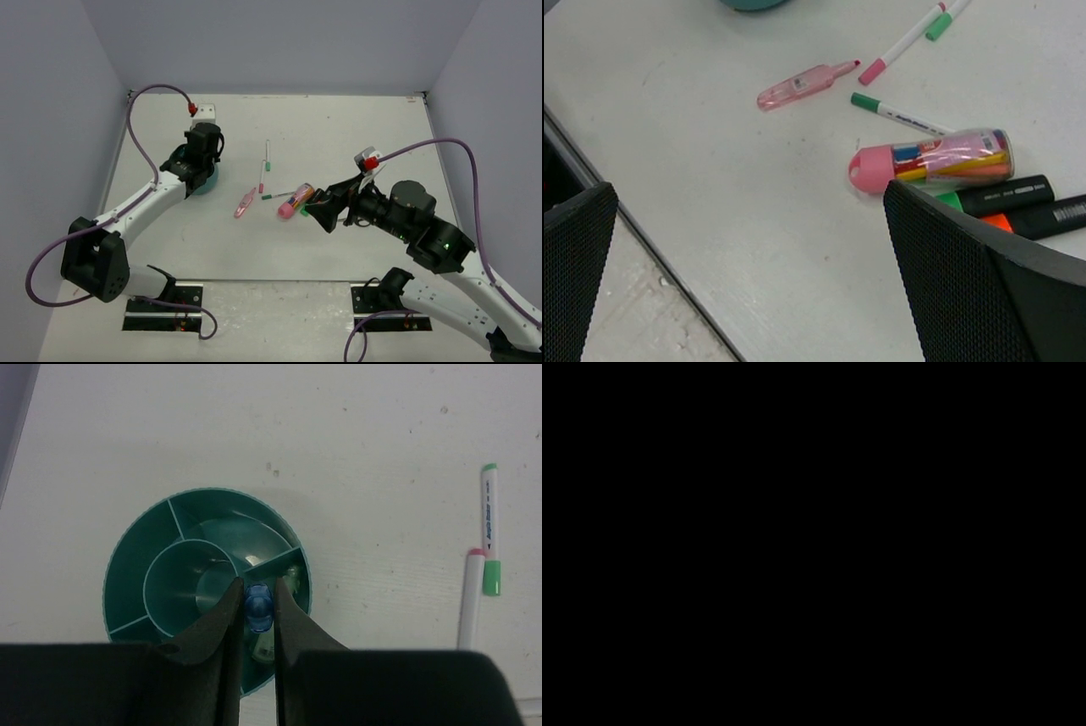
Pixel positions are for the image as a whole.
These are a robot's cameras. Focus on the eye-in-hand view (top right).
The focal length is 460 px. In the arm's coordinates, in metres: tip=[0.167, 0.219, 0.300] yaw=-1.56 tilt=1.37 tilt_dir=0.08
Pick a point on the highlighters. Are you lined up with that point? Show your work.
Highlighters: pixel (1026, 199)
Where the gripper would land if it went straight down: (868, 294)
Gap right in the image ~ 0.137 m
Gap up in the image ~ 0.066 m
Image right, in the arm's axes = (cos(yaw), sin(yaw)) = (cos(-1.56), sin(-1.56)) = (0.011, -1.000)
Image up, in the arm's axes = (-sin(yaw), cos(yaw)) = (1.000, 0.011)
Move = gap right * image right + gap up * image up = 0.137 * (0.011, -1.000) + 0.066 * (1.000, 0.011) = (0.068, -0.136) m
New position = tip + move = (0.167, 0.219) + (0.068, -0.136) = (0.235, 0.083) m
Distance to move = sqrt(0.068**2 + (-0.136)**2) = 0.152 m
Lined up (within 0.02 m)? 0.152 >= 0.02, so no
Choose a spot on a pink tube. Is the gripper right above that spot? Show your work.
Pink tube: pixel (932, 158)
Where the gripper would land if it went straight down: (868, 294)
Gap right in the image ~ 0.070 m
Gap up in the image ~ 0.100 m
Image right, in the arm's axes = (cos(yaw), sin(yaw)) = (cos(-1.56), sin(-1.56)) = (0.011, -1.000)
Image up, in the arm's axes = (-sin(yaw), cos(yaw)) = (1.000, 0.011)
Move = gap right * image right + gap up * image up = 0.070 * (0.011, -1.000) + 0.100 * (1.000, 0.011) = (0.101, -0.069) m
New position = tip + move = (0.167, 0.219) + (0.101, -0.069) = (0.268, 0.150) m
Distance to move = sqrt(0.101**2 + (-0.069)**2) = 0.122 m
Lined up (within 0.02 m)? 0.122 >= 0.02, so no
